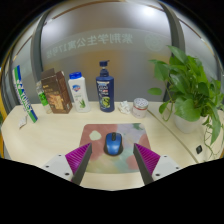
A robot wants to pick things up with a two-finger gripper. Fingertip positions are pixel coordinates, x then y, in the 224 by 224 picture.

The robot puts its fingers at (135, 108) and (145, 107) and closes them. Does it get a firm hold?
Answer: No

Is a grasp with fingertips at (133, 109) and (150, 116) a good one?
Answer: No

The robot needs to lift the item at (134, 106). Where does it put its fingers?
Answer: [[130, 105], [149, 109]]

